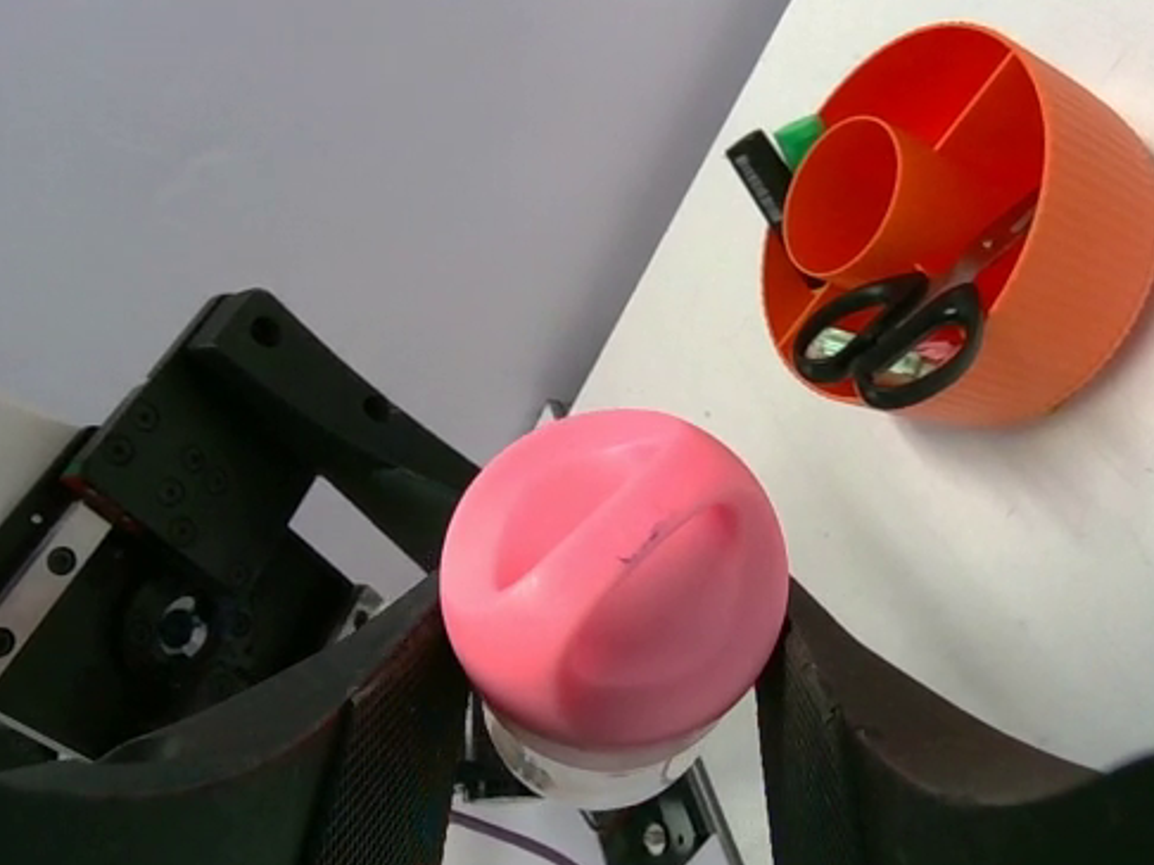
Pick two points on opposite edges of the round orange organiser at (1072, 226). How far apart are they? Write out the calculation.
Actual size ~ 16.4 cm
Opposite edges: (847, 76), (1064, 403)
Size in the image = sqrt((1064 - 847)**2 + (403 - 76)**2) = 392 px
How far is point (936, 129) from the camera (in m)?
0.40
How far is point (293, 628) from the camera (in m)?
0.25
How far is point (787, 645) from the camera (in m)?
0.12
